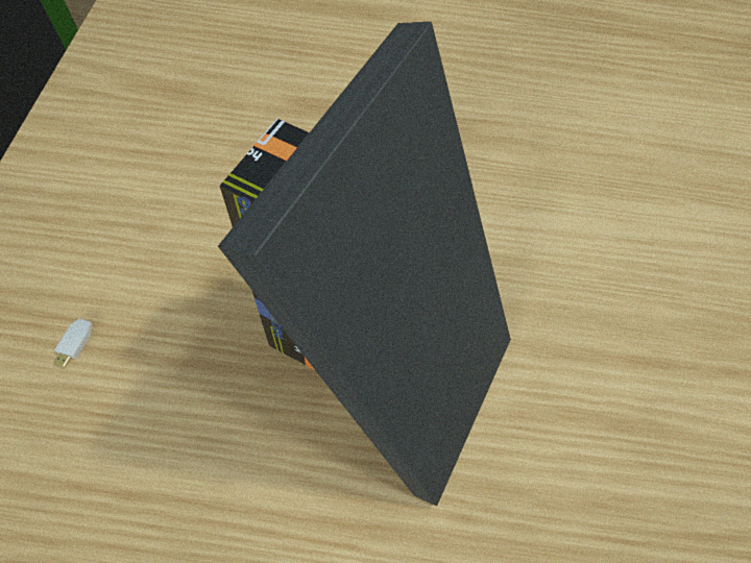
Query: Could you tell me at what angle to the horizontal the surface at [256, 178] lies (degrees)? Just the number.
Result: 0
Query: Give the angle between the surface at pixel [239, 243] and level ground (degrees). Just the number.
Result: 24
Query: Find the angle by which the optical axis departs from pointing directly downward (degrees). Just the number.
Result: 29
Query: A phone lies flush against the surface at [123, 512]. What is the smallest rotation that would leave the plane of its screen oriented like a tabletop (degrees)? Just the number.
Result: 0
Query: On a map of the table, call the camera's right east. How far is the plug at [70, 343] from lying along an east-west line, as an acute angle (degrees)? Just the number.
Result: 73
